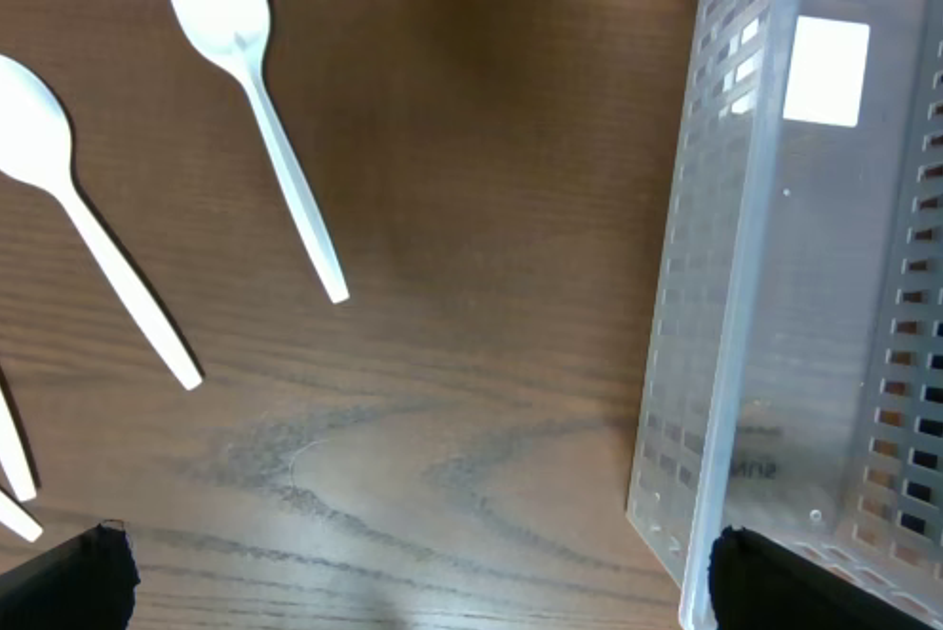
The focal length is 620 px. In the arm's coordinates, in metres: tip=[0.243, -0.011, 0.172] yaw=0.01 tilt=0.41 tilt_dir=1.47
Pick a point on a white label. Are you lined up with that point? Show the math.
White label: at (831, 40)
Spot straight below the gripper: (392, 400)
Offset right in the picture ≈ 0.192 m
Offset up in the picture ≈ 0.163 m
Picture right, in the arm's axes = (cos(yaw), sin(yaw)) = (cos(0.01), sin(0.01)) = (1.000, 0.010)
Picture up, in the arm's axes = (-sin(yaw), cos(yaw)) = (-0.010, 1.000)
Move = offset right × picture right + offset up × picture up = 0.192 × (1.000, 0.010) + 0.163 × (-0.010, 1.000) = (0.190, 0.165) m
Target = tip + move = (0.243, -0.011) + (0.190, 0.165) = (0.433, 0.154) m
Distance to move = √(0.190² + 0.165²) = 0.252 m
Lined up (within 0.02 m)? 0.252 ≥ 0.02, so no
